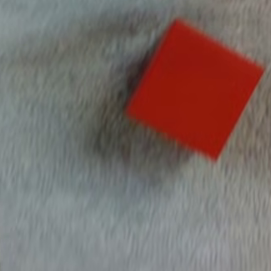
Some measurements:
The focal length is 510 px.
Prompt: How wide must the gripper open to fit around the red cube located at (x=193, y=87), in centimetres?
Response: 4.0 centimetres

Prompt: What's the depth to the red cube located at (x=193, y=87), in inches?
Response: 7.5 inches

